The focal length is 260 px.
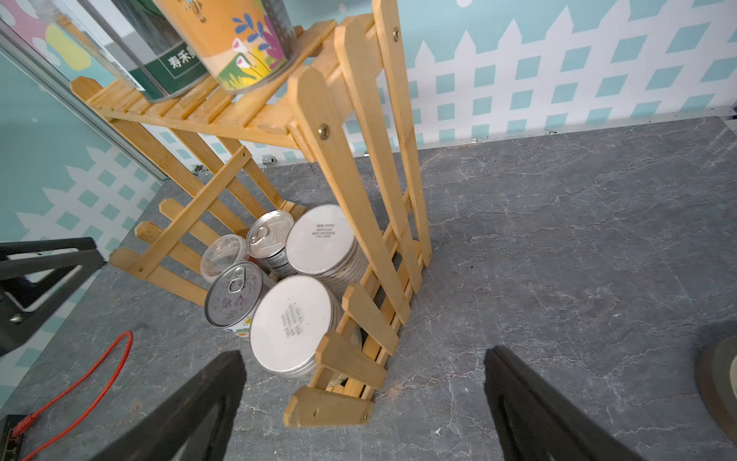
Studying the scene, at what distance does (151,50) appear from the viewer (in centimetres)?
16.4

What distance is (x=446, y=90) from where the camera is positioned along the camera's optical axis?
1.472 feet

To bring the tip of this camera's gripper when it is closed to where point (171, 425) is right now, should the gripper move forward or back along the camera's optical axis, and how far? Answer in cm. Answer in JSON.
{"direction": "back", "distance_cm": 3.1}

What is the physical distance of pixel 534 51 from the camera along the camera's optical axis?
1.262ft

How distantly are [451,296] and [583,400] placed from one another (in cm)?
14.9

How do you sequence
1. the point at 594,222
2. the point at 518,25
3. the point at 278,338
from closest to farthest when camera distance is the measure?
1. the point at 278,338
2. the point at 594,222
3. the point at 518,25

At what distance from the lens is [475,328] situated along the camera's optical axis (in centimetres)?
30.6

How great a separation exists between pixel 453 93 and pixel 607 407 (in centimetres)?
43.4

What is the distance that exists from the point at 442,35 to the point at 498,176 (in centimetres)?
21.8

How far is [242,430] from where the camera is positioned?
0.32m

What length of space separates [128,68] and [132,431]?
0.668 feet

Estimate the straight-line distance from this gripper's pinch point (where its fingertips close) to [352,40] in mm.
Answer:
133

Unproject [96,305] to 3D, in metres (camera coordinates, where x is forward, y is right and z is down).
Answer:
(0.513, -0.532, 0.154)

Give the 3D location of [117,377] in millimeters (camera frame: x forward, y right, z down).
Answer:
(406, -387, 228)

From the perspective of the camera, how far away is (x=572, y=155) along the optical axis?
0.40m

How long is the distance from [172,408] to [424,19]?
467 mm

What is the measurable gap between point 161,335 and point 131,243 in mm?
296

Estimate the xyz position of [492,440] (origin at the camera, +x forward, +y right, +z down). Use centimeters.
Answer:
(25.0, 12.6, 19.7)

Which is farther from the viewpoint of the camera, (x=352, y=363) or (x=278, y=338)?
(x=278, y=338)

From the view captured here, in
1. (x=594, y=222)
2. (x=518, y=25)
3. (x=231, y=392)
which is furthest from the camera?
(x=518, y=25)

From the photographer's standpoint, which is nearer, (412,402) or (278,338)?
(278,338)

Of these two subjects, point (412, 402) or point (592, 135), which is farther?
point (592, 135)

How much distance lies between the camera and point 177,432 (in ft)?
0.22

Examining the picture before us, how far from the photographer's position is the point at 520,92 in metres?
0.43

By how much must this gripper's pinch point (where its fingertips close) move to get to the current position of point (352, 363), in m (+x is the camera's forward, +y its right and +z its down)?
(0.118, -0.010, 0.057)

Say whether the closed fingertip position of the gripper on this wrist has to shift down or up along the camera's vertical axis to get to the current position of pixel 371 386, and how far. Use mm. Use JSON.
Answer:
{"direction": "down", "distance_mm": 107}

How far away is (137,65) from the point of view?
16.8 centimetres
